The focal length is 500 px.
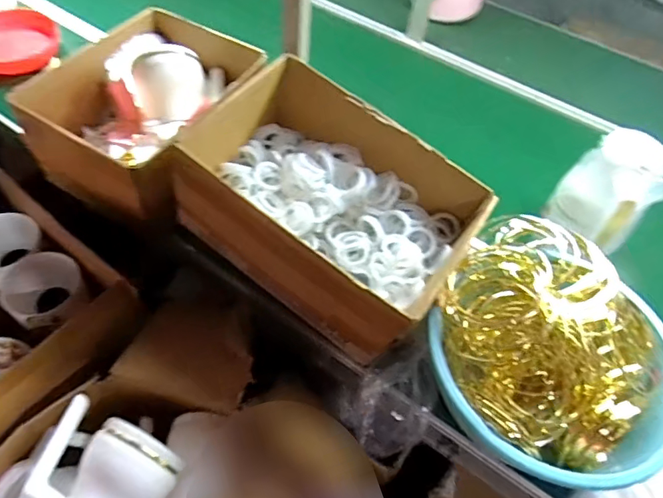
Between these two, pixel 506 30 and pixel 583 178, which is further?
pixel 506 30

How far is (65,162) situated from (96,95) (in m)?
0.21

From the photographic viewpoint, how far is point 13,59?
1.25 metres

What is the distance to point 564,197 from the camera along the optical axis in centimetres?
99.4

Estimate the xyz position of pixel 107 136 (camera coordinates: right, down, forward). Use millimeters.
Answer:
(-456, -229, 984)

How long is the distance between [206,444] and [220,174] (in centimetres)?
45.6

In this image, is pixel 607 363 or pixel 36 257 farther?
pixel 36 257

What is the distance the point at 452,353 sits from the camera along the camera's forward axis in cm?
73.8

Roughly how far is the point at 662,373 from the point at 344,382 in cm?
51.5

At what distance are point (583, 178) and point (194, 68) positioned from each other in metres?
0.77

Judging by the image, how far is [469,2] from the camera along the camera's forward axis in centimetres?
147.9

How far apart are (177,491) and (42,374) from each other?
28.6 cm

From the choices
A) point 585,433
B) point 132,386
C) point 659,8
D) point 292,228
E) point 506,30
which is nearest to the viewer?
point 585,433

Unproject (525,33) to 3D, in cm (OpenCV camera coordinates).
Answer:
(57.2, -63.9, 150.2)

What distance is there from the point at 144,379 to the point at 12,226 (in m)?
0.49

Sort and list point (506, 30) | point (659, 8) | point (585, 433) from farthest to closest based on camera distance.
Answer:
point (659, 8), point (506, 30), point (585, 433)

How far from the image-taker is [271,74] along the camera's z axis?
852mm

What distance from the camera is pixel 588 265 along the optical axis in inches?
31.45

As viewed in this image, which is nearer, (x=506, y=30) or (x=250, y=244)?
(x=250, y=244)

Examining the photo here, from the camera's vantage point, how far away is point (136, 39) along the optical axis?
1.02 meters

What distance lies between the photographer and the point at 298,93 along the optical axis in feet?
3.01

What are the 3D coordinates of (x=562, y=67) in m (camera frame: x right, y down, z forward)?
(0.678, -0.534, 1.498)

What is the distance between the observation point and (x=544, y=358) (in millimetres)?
735
